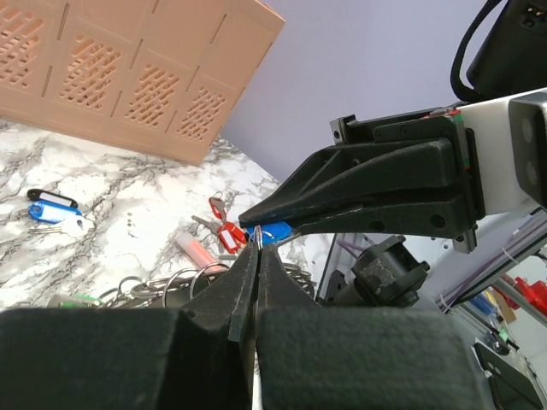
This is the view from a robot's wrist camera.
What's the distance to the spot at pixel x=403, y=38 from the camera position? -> The distance from the camera to the spot at pixel x=403, y=38 is 0.604 m.
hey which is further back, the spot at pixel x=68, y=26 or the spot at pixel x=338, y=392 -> Checking the spot at pixel x=68, y=26 against the spot at pixel x=338, y=392, the farther from the camera turns out to be the spot at pixel x=68, y=26.
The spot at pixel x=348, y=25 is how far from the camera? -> The estimated depth of the spot at pixel x=348, y=25 from the camera is 0.623 m.
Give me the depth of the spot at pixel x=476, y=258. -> Along the camera's viewing axis, the spot at pixel x=476, y=258 is 0.690 m out.
